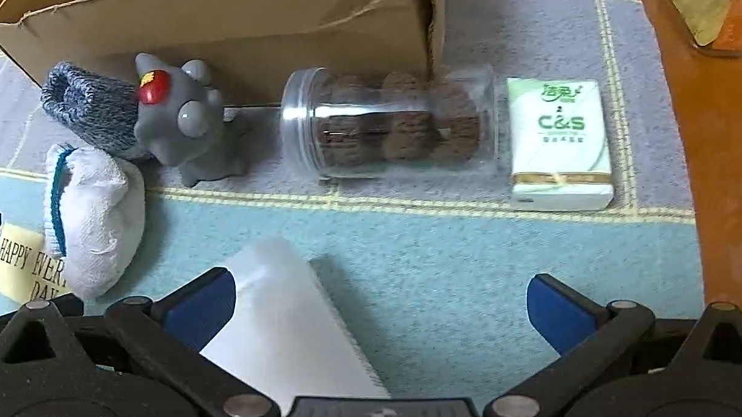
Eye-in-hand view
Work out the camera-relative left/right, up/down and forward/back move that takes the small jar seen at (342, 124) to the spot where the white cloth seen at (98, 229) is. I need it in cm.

12.3 cm to the left, 4.8 cm down and 0.1 cm back

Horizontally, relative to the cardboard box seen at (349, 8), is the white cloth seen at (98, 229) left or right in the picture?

Left

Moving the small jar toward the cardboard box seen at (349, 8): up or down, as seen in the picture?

Up

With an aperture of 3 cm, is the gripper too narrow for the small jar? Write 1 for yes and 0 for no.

1

